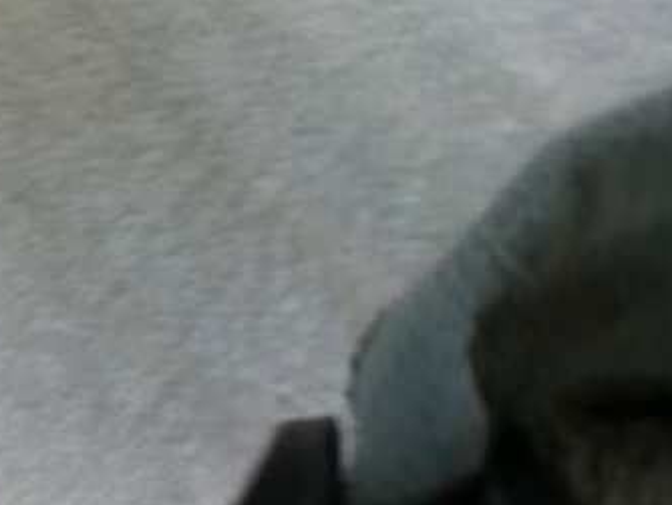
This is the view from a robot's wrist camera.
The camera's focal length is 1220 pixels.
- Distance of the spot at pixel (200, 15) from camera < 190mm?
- No.
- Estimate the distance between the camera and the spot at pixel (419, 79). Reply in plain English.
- The depth is 289mm.
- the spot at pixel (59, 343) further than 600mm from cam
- No.
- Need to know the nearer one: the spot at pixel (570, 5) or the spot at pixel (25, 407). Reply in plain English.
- Closer: the spot at pixel (570, 5)
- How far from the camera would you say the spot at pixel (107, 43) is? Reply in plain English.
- The camera is 320mm from the spot at pixel (107, 43).
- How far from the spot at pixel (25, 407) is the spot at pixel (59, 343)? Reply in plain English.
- Looks like 20mm.
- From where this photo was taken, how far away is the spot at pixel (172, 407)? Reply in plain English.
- 309mm, roughly.
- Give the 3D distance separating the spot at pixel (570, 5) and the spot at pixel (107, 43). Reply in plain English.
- About 121mm.
